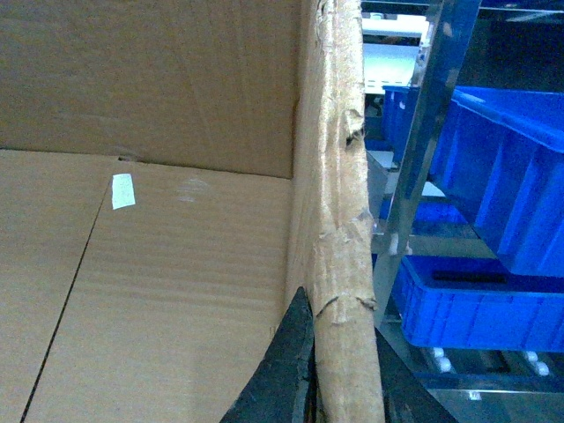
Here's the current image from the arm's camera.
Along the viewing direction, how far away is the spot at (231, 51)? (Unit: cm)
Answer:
19.1 cm
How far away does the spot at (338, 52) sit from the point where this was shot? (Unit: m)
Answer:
0.096 m
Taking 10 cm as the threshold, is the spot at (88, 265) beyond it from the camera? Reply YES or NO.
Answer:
YES
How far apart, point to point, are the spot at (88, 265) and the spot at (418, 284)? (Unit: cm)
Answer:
64.5 cm
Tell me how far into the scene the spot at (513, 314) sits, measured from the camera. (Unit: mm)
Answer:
750 mm
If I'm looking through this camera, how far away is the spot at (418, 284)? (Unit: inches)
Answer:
29.0 in
